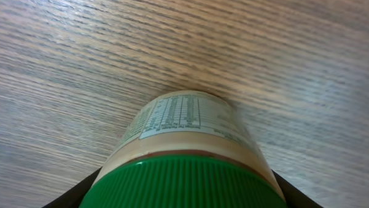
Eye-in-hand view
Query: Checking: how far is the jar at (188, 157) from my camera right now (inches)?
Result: Around 2.2 inches.
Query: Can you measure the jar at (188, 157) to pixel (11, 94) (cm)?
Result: About 11.7 centimetres.
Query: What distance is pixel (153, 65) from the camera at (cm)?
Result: I'd estimate 10.5 centimetres.
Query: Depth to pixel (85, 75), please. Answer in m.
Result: Estimated at 0.108 metres.
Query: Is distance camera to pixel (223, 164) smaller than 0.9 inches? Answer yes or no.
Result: no
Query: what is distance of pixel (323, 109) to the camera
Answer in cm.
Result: I'd say 11.2 centimetres.
